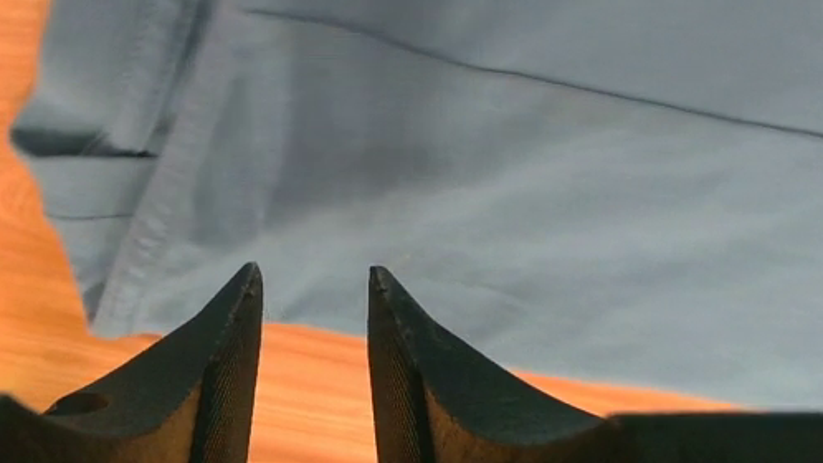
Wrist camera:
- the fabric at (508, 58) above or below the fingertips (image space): Above.
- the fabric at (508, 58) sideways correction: Right 1.6 in.
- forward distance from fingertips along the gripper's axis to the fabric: 1.1 in.
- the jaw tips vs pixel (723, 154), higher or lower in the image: Lower.
